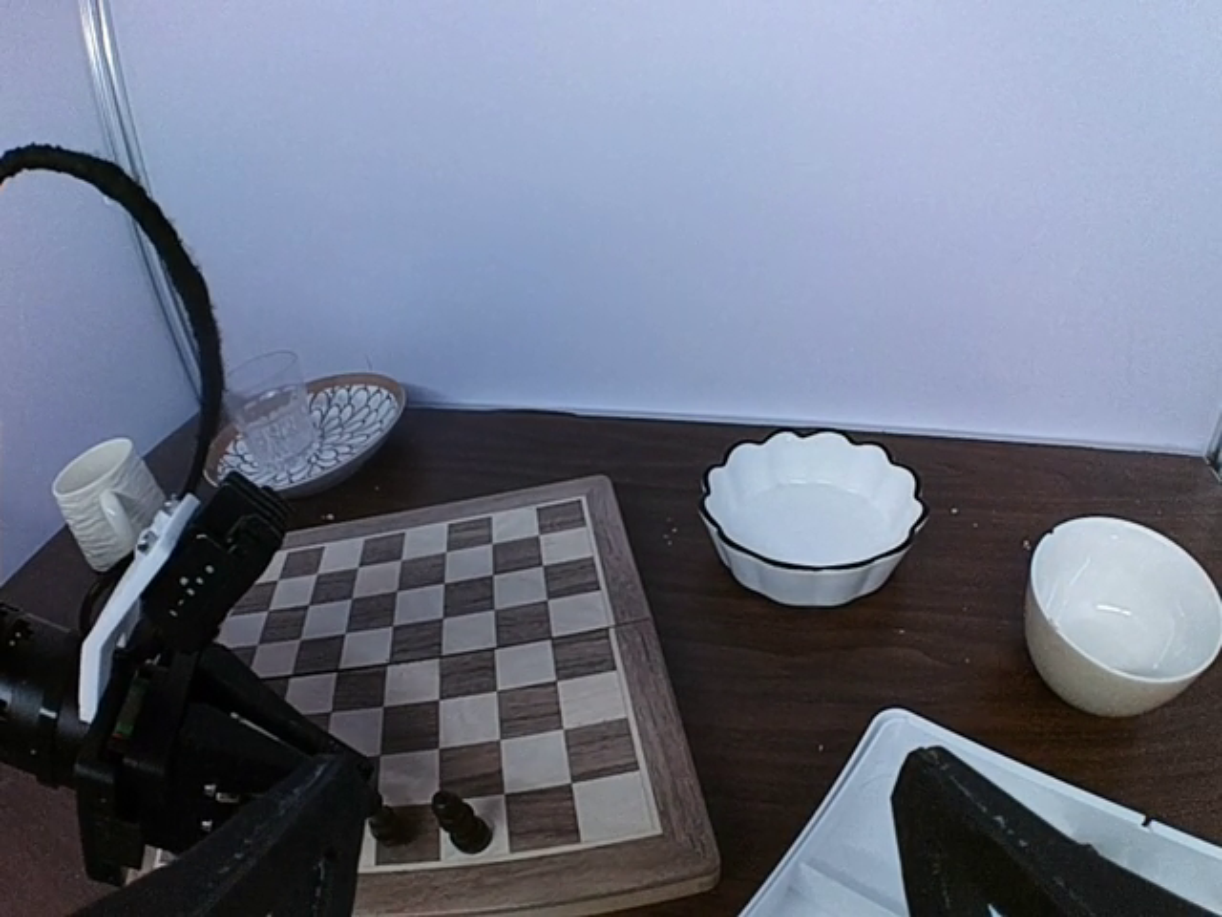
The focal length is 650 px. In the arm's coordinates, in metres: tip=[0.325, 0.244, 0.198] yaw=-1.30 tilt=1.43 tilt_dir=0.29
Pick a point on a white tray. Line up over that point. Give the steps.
White tray: at (837, 870)
Spot straight below the gripper: below the image
Offset right in the image ~ 0.061 m
Offset up in the image ~ 0.044 m
Image right, in the arm's axes = (cos(yaw), sin(yaw)) = (cos(-1.30), sin(-1.30)) = (0.267, -0.964)
Image up, in the arm's axes = (-sin(yaw), cos(yaw)) = (0.964, 0.267)
Move = offset right * image right + offset up * image up = 0.061 * (0.267, -0.964) + 0.044 * (0.964, 0.267) = (0.059, -0.047) m
Target = tip + move = (0.325, 0.244) + (0.059, -0.047) = (0.384, 0.197) m
Length of the move = sqrt(0.059**2 + (-0.047)**2) = 0.075 m
Lined up before moving (within 0.02 m)? 0.075 >= 0.02, so no
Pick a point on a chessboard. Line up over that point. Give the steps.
Chessboard: at (468, 640)
Spot straight below the gripper: below the image
Offset right in the image ~ -0.108 m
Offset up in the image ~ 0.182 m
Image right, in the arm's axes = (cos(yaw), sin(yaw)) = (cos(-1.30), sin(-1.30)) = (0.267, -0.964)
Image up, in the arm's axes = (-sin(yaw), cos(yaw)) = (0.964, 0.267)
Move = offset right * image right + offset up * image up = -0.108 * (0.267, -0.964) + 0.182 * (0.964, 0.267) = (0.147, 0.153) m
Target = tip + move = (0.325, 0.244) + (0.147, 0.153) = (0.472, 0.397) m
Length of the move = sqrt(0.147**2 + 0.153**2) = 0.212 m
Lined up before moving (within 0.02 m)? 0.212 >= 0.02, so no
